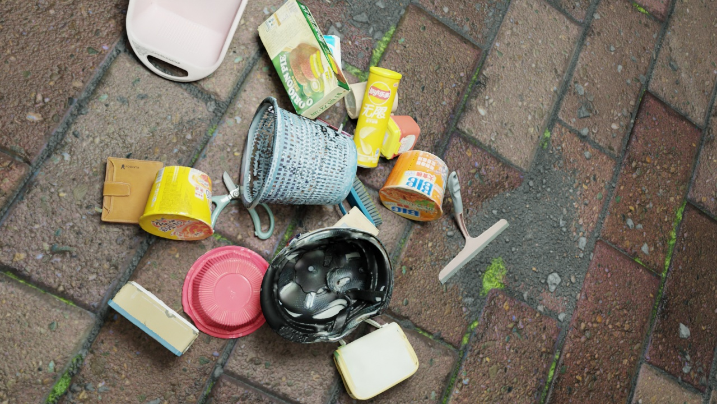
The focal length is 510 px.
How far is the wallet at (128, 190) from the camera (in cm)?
103.3
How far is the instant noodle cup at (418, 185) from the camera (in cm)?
117.5
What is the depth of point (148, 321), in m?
0.96
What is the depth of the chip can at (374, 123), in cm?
113.8
